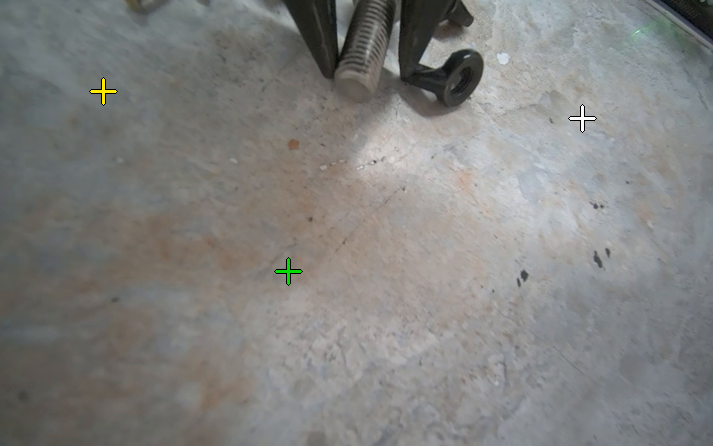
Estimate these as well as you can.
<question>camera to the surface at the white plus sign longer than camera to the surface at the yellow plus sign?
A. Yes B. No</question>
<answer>A</answer>
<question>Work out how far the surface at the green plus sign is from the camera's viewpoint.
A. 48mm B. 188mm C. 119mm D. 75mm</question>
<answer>D</answer>
